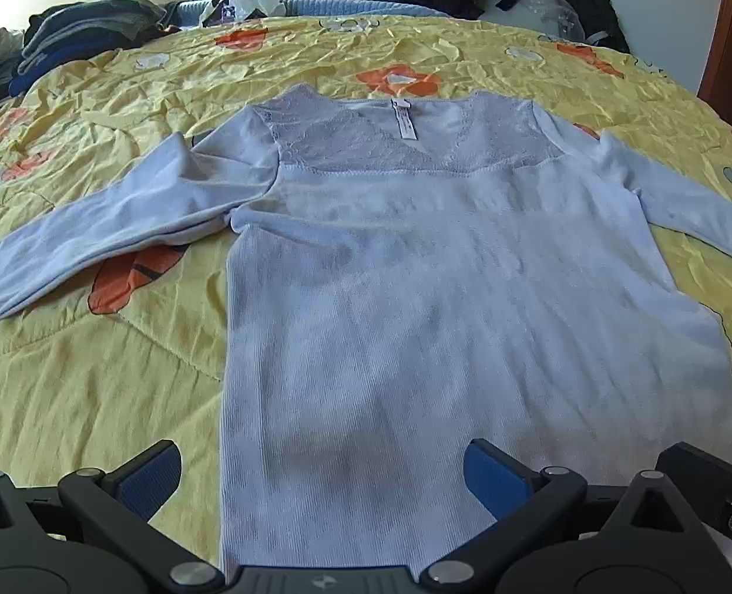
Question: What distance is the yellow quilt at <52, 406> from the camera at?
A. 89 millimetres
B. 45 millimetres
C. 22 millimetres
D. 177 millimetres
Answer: D.

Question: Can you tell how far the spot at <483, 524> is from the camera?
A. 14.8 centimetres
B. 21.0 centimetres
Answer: A.

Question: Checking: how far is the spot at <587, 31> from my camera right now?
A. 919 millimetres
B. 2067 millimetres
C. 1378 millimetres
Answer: C.

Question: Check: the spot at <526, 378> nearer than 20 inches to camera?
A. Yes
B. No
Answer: A.

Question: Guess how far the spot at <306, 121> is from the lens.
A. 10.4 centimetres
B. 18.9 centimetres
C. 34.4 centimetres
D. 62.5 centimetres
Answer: C.

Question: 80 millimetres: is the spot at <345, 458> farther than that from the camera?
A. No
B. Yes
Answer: B.

